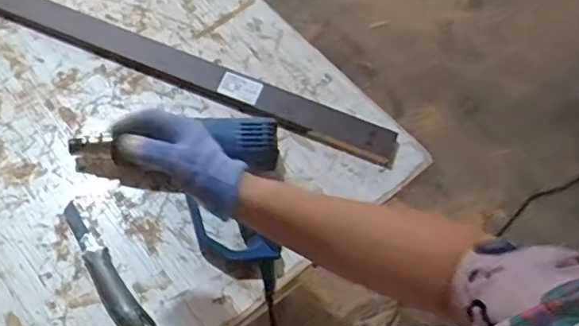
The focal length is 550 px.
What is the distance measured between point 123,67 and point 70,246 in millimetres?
295

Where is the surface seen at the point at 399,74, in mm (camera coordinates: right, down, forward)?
(347, -289, 1861)

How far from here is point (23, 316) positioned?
0.632 meters

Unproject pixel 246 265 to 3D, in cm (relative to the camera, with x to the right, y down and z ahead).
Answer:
(-5.8, 13.4, 71.3)

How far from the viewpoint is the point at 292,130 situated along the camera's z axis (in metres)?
0.820

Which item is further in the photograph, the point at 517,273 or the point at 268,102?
the point at 268,102

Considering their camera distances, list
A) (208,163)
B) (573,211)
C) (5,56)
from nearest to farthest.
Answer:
(208,163), (5,56), (573,211)

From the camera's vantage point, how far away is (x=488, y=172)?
1667 millimetres

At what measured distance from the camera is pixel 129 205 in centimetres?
72.6

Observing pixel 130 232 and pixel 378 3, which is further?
pixel 378 3

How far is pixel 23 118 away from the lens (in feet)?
2.466

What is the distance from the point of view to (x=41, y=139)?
74.4cm

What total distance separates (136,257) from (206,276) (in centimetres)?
9.7

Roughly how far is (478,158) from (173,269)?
118.1 centimetres

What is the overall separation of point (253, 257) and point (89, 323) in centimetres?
22.2

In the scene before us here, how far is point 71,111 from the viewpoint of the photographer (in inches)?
30.42

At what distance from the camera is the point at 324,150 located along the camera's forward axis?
81.5 cm

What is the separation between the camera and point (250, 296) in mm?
701

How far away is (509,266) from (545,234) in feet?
4.714

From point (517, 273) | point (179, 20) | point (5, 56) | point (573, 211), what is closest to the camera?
point (517, 273)

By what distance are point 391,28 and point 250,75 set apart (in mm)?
1230

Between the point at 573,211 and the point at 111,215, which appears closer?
the point at 111,215

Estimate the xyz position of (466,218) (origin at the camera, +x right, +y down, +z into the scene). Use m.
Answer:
(0.509, 0.163, 1.724)
